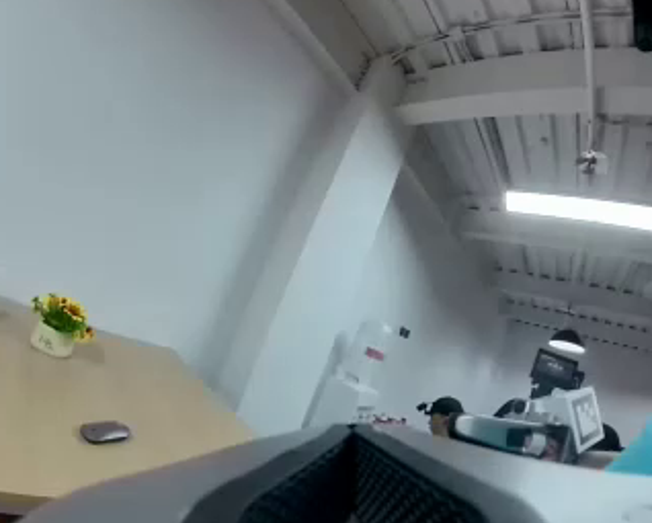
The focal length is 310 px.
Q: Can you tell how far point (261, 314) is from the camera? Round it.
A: The depth is 1.58 meters.
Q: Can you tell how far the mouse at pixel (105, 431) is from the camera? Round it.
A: The depth is 0.51 meters.
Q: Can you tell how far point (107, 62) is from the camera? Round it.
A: The depth is 1.00 meters.
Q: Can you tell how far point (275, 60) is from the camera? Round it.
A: The depth is 1.56 meters.
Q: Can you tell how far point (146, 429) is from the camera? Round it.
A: The depth is 0.61 meters.
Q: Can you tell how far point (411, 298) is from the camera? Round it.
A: The depth is 2.96 meters.
